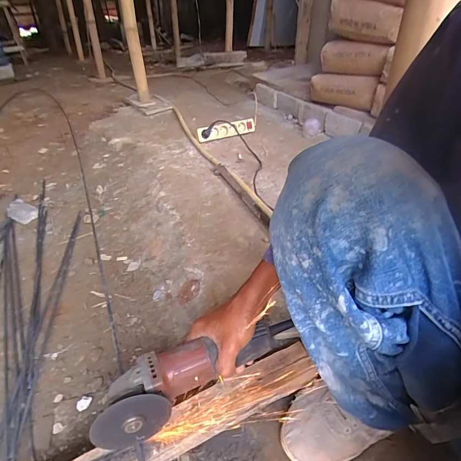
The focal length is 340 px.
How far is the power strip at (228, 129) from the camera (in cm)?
147.1
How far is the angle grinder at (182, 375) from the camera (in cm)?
50.3
